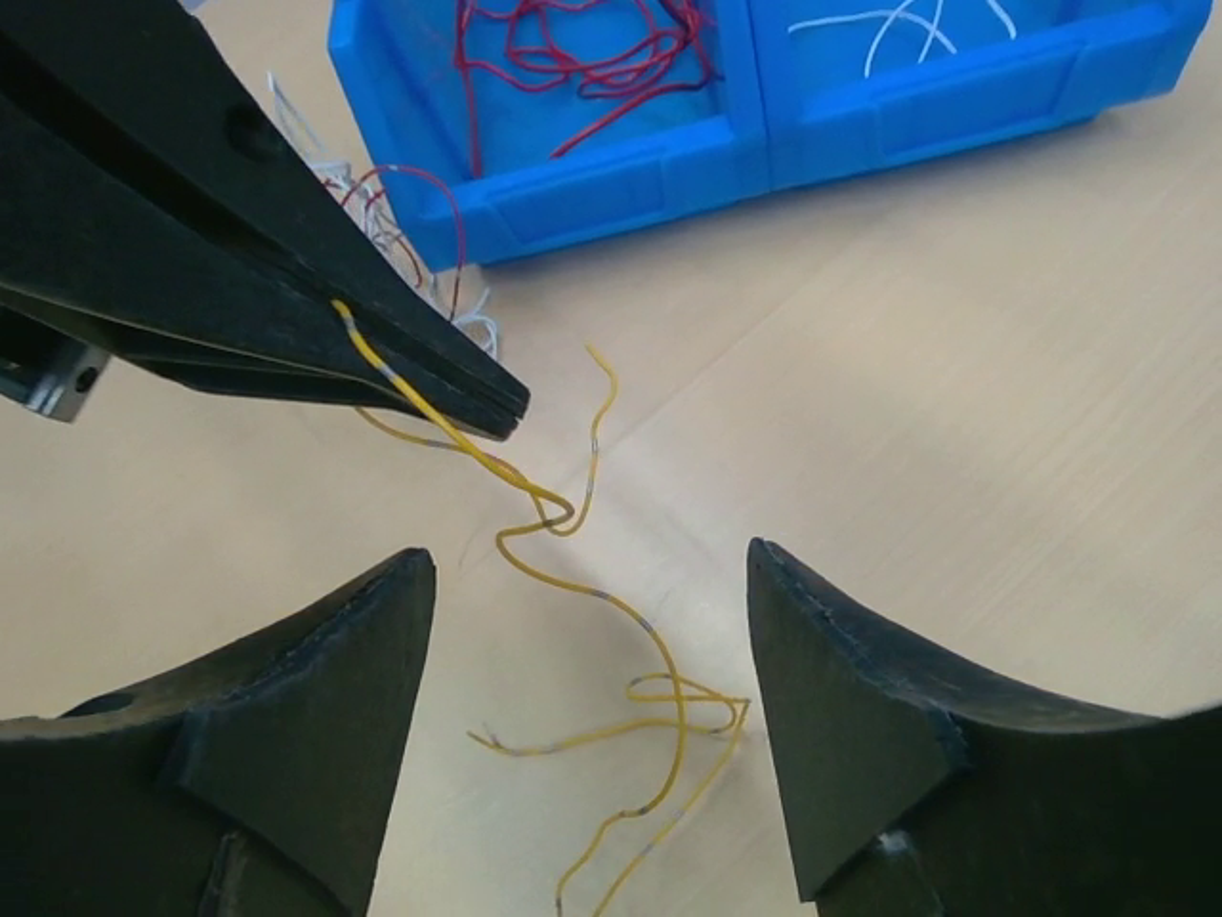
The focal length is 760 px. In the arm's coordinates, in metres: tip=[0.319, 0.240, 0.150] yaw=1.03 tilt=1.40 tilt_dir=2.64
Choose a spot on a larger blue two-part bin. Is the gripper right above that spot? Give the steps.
Larger blue two-part bin: at (1079, 58)
Going straight down, the gripper lands at: (683, 698)
Error right in the image ~ 0.163 m
Error up in the image ~ 0.197 m
Image right, in the arm's axes = (cos(yaw), sin(yaw)) = (cos(1.03), sin(1.03)) = (0.515, 0.857)
Image up, in the arm's axes = (-sin(yaw), cos(yaw)) = (-0.857, 0.515)
Move = error right * image right + error up * image up = 0.163 * (0.515, 0.857) + 0.197 * (-0.857, 0.515) = (-0.085, 0.241) m
Goal = tip + move = (0.319, 0.240) + (-0.085, 0.241) = (0.234, 0.481) m
Distance to move = sqrt((-0.085)**2 + 0.241**2) = 0.256 m
Lined up (within 0.02 m)? 0.256 >= 0.02, so no
